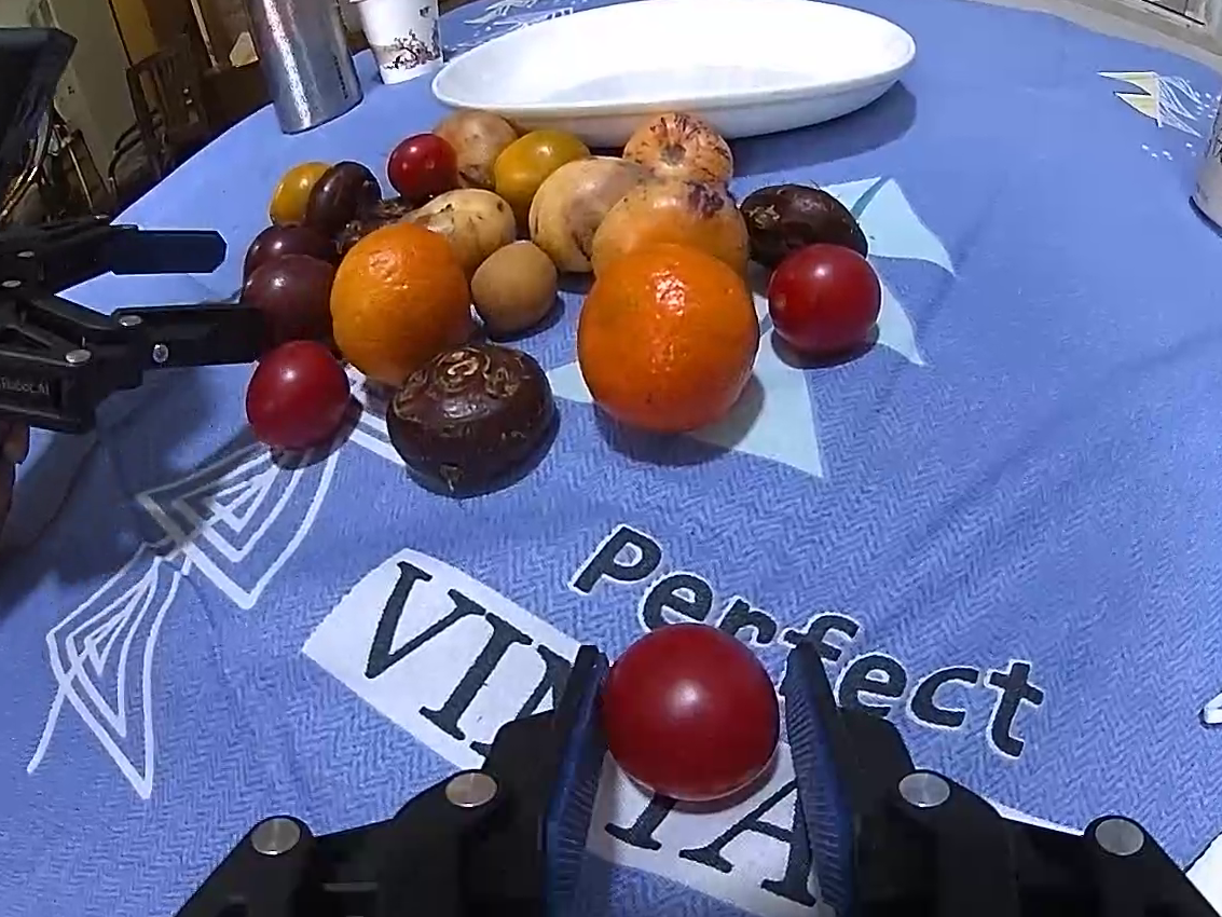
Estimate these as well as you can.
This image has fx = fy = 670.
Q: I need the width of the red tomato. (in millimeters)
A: 30 mm
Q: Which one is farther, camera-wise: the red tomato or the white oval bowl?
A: the white oval bowl
